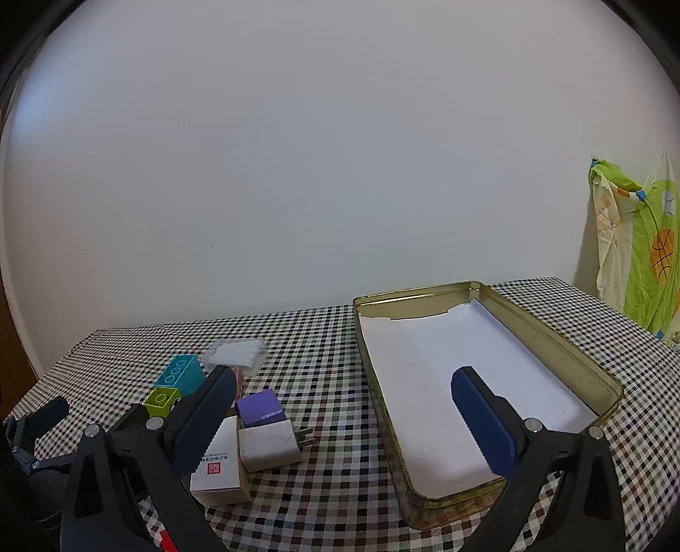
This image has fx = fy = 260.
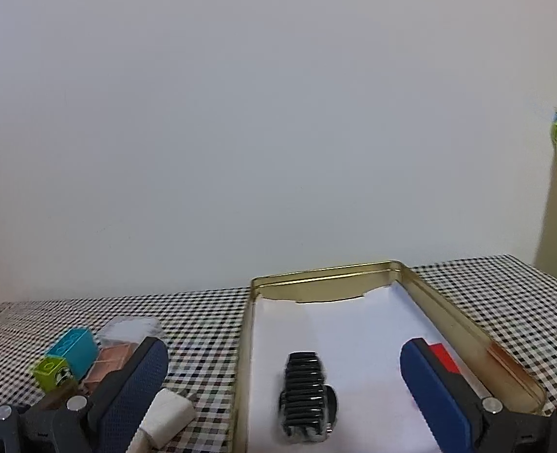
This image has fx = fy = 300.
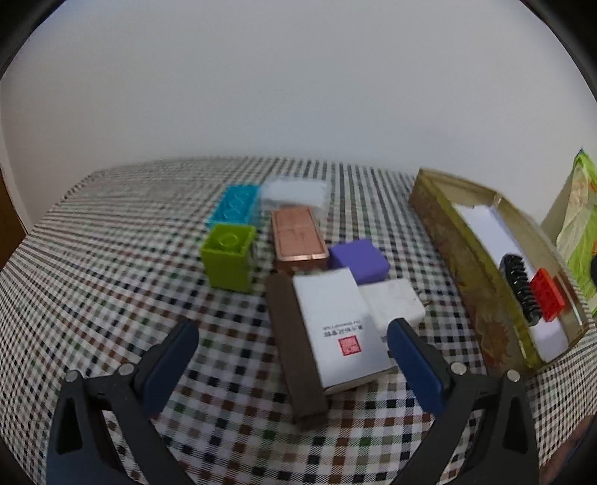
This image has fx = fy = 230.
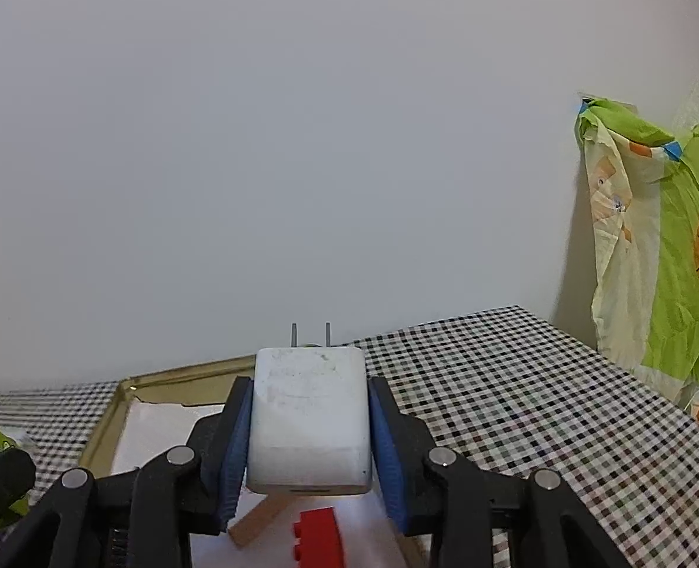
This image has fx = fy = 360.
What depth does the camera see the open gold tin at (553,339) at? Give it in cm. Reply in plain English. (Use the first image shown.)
Roughly 20.4 cm.

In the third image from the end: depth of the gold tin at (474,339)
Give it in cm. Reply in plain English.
Looks like 19.7 cm.

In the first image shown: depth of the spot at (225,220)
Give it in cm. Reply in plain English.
Looks like 41.7 cm.

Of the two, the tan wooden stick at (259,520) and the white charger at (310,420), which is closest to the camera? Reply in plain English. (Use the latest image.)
The white charger is closest.

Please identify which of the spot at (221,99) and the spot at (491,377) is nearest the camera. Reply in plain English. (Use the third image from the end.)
The closer one is the spot at (491,377).

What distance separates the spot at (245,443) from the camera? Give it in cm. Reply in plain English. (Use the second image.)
16.7 cm from the camera.

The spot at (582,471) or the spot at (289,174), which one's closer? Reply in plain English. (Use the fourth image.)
The spot at (582,471) is nearer.

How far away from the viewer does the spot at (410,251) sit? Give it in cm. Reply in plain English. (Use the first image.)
I'd estimate 44.6 cm.

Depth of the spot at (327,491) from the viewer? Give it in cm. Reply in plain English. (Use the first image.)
I'd estimate 15.1 cm.

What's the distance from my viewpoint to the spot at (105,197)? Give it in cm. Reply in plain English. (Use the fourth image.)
Roughly 32.3 cm from the viewpoint.

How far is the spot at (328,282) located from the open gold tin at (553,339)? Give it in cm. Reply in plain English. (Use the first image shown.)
approx 36.2 cm

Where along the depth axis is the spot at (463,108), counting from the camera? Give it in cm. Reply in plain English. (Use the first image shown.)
34.5 cm, roughly.

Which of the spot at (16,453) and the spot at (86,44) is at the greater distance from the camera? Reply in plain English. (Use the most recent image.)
Probably the spot at (86,44).

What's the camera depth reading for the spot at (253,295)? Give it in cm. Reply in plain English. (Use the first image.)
Maybe 46.9 cm.

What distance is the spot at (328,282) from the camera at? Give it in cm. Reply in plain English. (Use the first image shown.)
The camera is 46.4 cm from the spot at (328,282).

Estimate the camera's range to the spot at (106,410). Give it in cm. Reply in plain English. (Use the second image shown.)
The spot at (106,410) sits about 5.9 cm away.

